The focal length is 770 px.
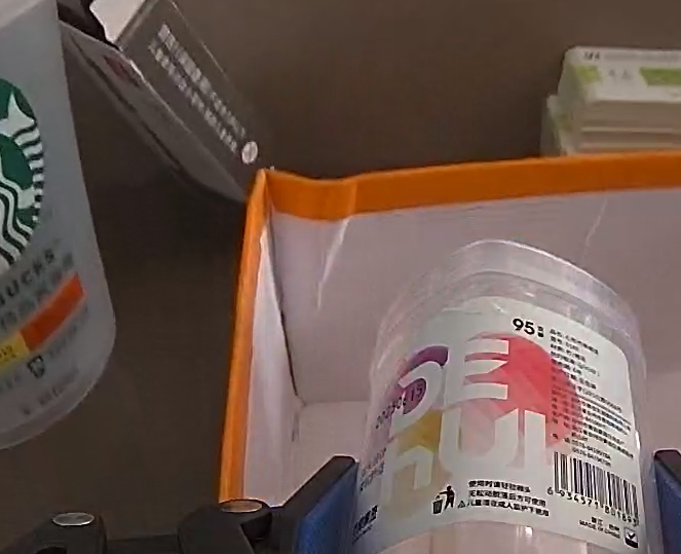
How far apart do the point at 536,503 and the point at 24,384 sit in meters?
0.228

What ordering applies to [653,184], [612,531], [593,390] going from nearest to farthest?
[612,531]
[593,390]
[653,184]

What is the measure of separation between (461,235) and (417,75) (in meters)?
0.163

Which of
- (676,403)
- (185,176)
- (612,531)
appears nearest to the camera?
(612,531)

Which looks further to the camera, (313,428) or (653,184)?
(313,428)

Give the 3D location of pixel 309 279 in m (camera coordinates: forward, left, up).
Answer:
(0.245, 0.010, -0.001)

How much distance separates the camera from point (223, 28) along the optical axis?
0.360 meters

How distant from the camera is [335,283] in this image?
0.805 feet

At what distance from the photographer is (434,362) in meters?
0.134

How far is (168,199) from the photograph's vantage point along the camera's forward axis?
0.403m

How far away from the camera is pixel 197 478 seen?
274mm

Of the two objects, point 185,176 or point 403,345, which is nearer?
point 403,345

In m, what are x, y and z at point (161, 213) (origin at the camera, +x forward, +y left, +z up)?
(0.397, 0.095, 0.033)

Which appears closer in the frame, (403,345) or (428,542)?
(428,542)

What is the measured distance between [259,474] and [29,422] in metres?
0.148

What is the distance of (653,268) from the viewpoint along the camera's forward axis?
0.244 meters

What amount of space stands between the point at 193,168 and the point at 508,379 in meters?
0.249

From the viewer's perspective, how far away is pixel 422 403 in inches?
5.06

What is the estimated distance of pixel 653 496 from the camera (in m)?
0.119

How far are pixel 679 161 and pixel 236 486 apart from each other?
0.162 meters

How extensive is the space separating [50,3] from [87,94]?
154mm

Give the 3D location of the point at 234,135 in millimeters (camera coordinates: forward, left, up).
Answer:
(310, 45, 57)

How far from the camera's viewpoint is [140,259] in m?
0.372
